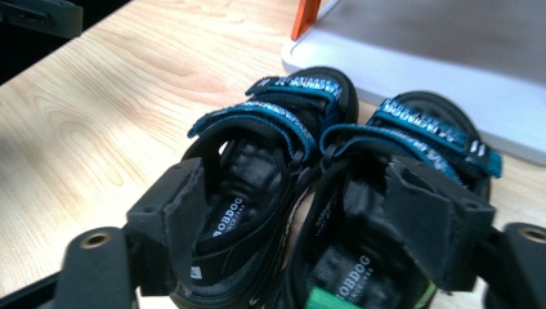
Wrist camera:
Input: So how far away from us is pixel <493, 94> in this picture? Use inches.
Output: 8 in
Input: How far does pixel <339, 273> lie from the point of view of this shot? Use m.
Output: 0.14 m
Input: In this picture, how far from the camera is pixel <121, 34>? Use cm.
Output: 38 cm
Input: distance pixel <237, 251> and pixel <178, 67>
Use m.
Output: 0.24 m
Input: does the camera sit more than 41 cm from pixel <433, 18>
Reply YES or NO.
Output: NO
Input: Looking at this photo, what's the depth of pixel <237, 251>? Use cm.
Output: 14 cm
